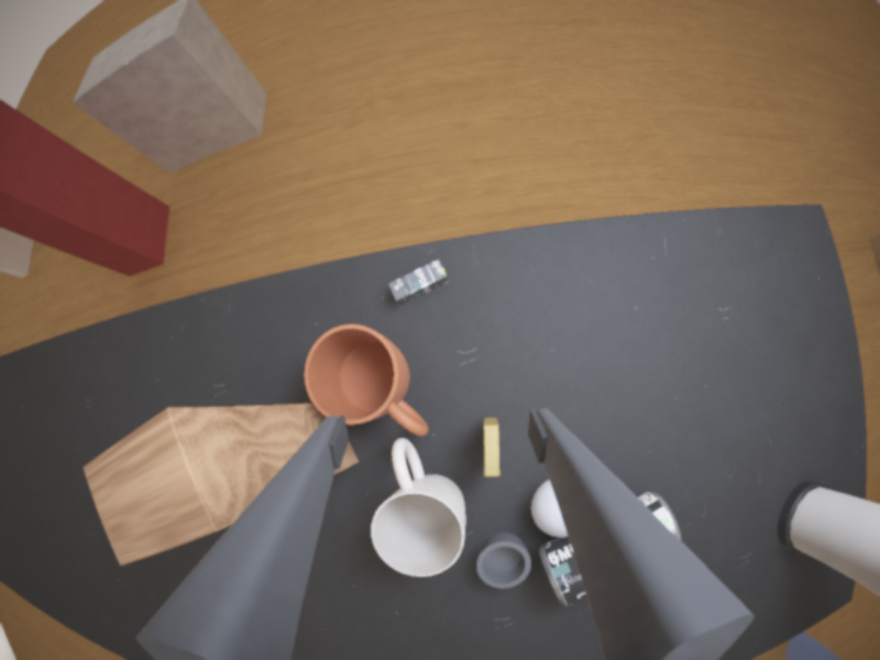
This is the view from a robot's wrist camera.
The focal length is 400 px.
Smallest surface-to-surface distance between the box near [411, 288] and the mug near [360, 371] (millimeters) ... 37
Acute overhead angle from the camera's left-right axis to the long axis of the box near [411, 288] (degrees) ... 25
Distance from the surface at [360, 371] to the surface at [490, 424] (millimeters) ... 149
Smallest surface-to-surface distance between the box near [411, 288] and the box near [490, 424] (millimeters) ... 136
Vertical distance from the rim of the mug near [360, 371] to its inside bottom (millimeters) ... 68
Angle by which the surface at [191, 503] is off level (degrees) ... 0
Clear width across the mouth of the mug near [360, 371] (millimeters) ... 77
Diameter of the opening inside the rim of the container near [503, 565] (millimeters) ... 40
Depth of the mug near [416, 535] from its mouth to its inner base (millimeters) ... 89
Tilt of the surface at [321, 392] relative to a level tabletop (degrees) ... 88
